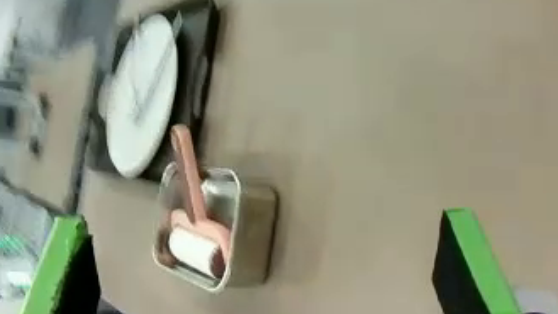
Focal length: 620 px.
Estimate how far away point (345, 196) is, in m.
0.56
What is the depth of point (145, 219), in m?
0.90
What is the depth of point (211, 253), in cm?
63.6
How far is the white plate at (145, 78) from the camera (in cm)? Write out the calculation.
Real size: about 26.3 cm
Edges: (124, 174), (158, 15)
Size in the image = sqrt((158 - 124)^2 + (174 - 15)^2) = 163 px
Depth = focal length * real size / size in the image = 620 * 26.3 / 163 = 100.0 cm
